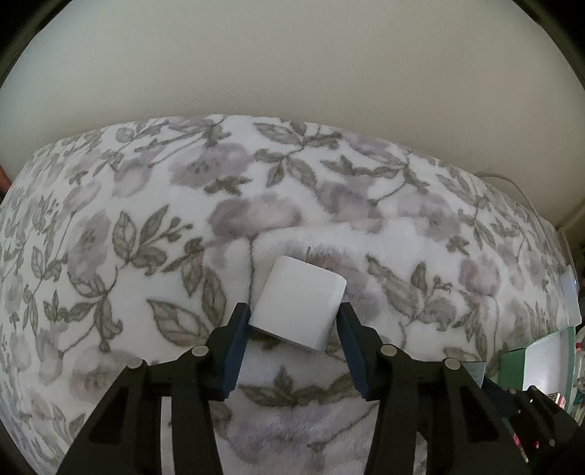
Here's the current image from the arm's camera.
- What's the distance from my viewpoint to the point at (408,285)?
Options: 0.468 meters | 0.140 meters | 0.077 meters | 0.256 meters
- 0.140 meters
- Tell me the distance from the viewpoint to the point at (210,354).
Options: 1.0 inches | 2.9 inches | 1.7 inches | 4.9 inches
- 2.9 inches
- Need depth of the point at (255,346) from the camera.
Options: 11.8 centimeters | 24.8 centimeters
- 11.8 centimeters
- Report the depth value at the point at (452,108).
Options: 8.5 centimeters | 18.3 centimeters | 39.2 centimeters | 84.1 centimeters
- 18.3 centimeters
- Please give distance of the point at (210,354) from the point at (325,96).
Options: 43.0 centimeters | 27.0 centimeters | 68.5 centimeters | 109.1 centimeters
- 27.0 centimeters
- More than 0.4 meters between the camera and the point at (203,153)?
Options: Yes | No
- No
